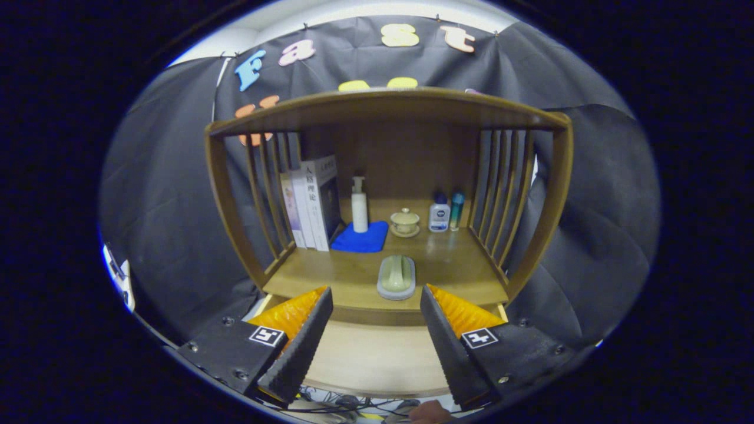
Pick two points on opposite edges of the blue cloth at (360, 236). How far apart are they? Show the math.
True span: about 13.6 cm
Endpoints: (337, 236), (385, 236)
Span in the image = 385 - 337 = 48 px
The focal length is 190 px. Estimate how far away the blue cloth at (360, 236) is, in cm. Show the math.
Distance = focal length * true span / span in the image = 190 * 13.6 / 48 = 53.8 cm
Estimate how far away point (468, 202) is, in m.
0.562
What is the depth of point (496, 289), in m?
0.317
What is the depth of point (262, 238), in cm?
101.6
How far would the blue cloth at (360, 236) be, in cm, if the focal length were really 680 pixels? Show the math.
Distance = focal length * true span / span in the image = 680 * 13.6 / 48 = 192.7 cm
